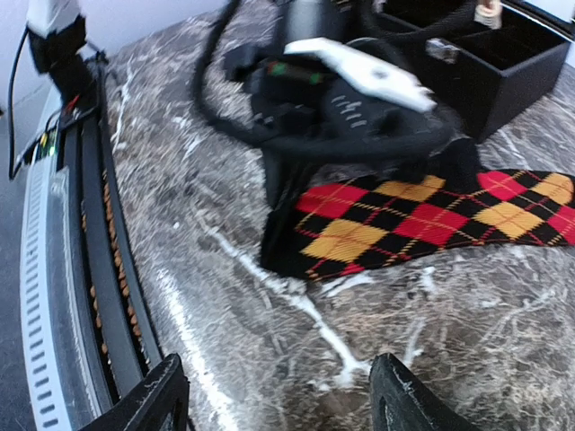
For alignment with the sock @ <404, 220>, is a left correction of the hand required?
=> nope
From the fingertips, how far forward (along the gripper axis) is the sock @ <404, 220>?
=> Close to 11.8 cm.
